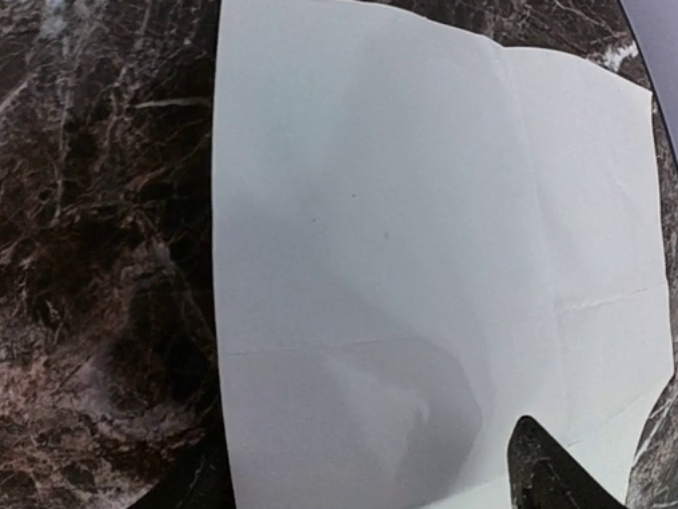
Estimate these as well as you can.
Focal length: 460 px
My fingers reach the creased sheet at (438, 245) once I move 17 millimetres right, 24 millimetres up and 48 millimetres forward.
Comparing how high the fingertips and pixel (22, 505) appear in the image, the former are higher.
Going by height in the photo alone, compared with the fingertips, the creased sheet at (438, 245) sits higher.
